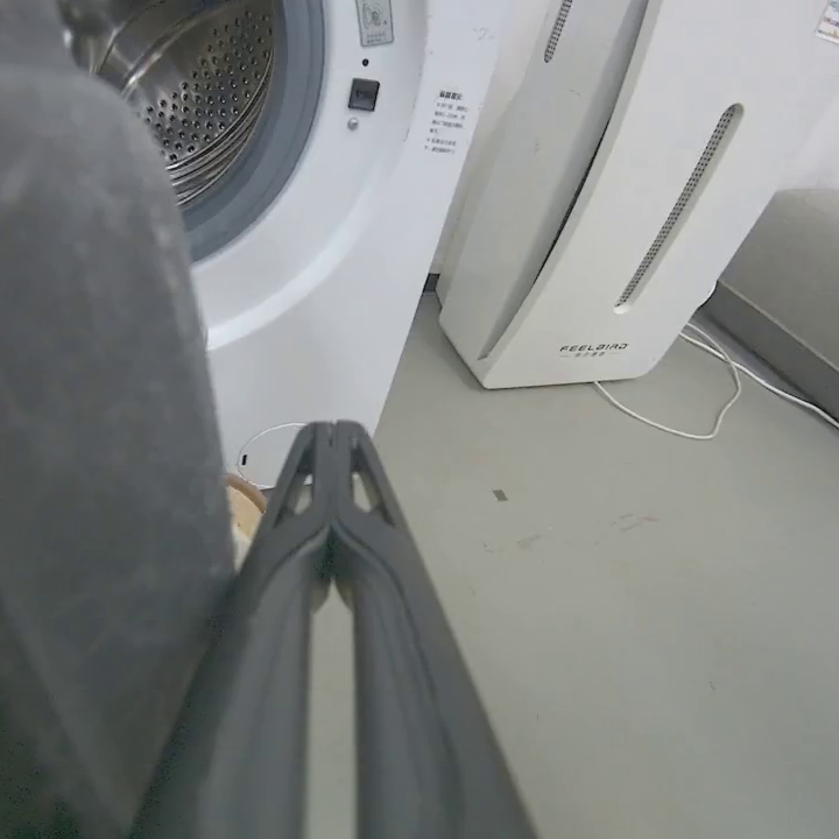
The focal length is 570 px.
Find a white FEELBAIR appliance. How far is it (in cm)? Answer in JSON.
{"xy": [672, 97], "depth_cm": 67.1}
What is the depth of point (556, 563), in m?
0.75
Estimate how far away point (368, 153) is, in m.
0.47
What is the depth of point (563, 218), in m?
0.80
